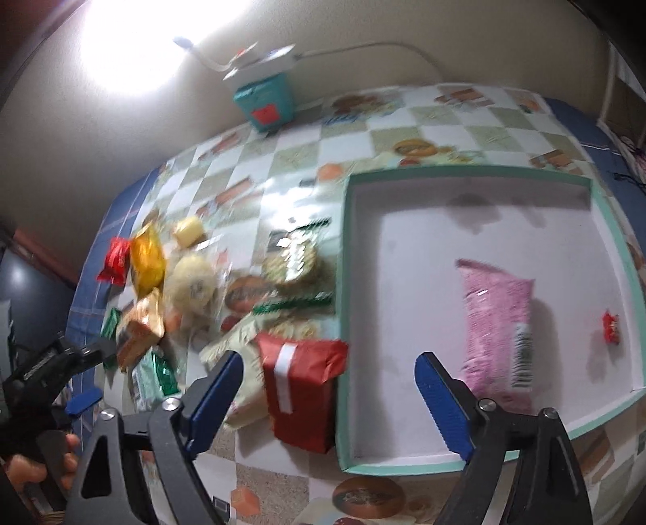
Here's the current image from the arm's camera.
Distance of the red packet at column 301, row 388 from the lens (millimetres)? 130 mm.
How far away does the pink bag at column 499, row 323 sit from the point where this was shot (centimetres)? 11.5 cm.
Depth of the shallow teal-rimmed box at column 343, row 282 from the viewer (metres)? 0.170 m.
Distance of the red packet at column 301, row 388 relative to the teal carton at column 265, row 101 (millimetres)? 377 mm.
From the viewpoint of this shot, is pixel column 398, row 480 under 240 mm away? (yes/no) Yes.
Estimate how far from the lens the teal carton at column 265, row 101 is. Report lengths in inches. 11.4 in.
